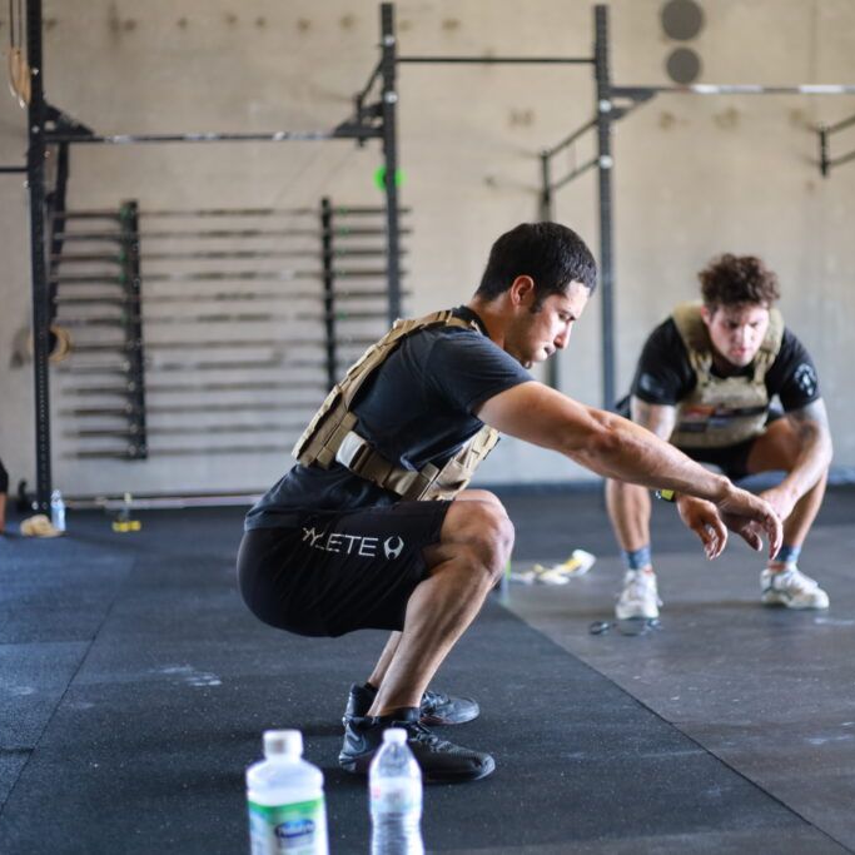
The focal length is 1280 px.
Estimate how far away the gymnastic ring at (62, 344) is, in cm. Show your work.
Edges: (59, 325), (58, 362)
True size ≈ 23.0 cm
Apparent size = √((59 − 58)² + (362 − 325)²) = 37 px
Depth = focal length × true size ÷ apparent size = 1280 × 23.0 ÷ 37 = 795.7 cm
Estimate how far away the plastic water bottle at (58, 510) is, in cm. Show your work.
Edges: (57, 489), (58, 531)
True size ≈ 22.3 cm
Apparent size = √((58 − 57)² + (531 − 489)²) = 42 px
Depth = focal length × true size ÷ apparent size = 1280 × 22.3 ÷ 42 = 679.6 cm
